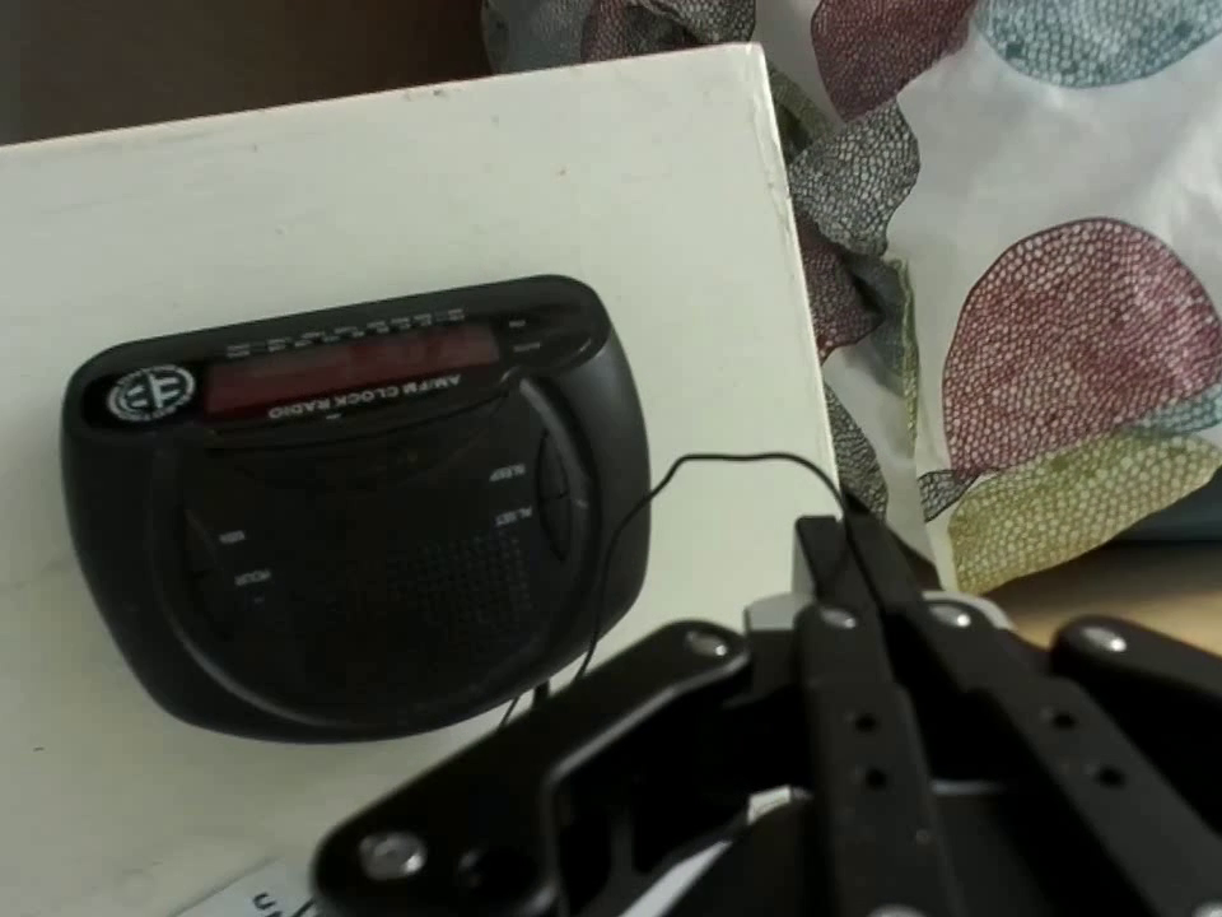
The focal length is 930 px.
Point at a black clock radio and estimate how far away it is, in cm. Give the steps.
Location: (358, 469)
Edge pixels: (82, 569), (647, 474)
Size in the image = √((647 - 82)² + (569 - 474)²) = 573 px
Physical size ≈ 13.2 cm
Depth = focal length · physical size / size in the image = 930 · 13.2 / 573 = 21.4 cm
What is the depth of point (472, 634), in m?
0.227
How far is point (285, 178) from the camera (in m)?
0.245
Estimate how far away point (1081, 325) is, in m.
0.358
